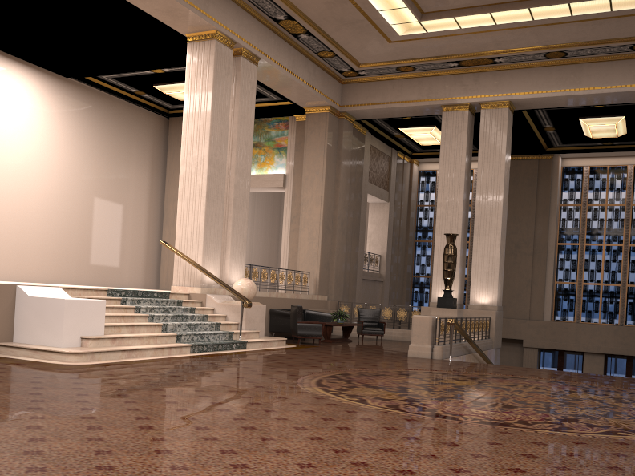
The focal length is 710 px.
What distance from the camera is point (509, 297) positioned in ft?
80.6

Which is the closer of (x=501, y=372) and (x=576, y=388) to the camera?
(x=576, y=388)

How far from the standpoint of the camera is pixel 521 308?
80.0ft

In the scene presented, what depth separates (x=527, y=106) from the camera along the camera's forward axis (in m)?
19.0

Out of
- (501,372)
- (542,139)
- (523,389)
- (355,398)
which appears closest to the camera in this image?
(355,398)

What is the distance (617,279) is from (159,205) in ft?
50.0

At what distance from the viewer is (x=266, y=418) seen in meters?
5.82

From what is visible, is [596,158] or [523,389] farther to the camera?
[596,158]

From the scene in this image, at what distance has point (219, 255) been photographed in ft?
49.0

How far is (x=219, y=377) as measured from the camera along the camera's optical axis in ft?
27.5

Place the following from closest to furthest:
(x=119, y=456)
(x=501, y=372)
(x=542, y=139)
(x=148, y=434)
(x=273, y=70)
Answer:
(x=119, y=456), (x=148, y=434), (x=501, y=372), (x=273, y=70), (x=542, y=139)

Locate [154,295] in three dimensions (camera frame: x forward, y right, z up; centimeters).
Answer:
(1336, -312, -109)

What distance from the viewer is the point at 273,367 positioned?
998 centimetres

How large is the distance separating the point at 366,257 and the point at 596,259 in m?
7.86

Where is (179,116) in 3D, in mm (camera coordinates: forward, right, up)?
(22035, -4252, 3732)

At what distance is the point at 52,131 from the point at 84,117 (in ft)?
4.11

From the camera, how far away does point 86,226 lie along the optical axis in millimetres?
19238

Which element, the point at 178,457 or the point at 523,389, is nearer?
the point at 178,457

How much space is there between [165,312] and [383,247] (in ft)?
42.8

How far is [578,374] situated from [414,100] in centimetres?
983

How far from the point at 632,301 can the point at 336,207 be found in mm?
10810

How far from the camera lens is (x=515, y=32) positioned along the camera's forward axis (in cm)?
1658

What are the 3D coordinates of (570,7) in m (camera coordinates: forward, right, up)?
(15.12, 5.20, 4.72)
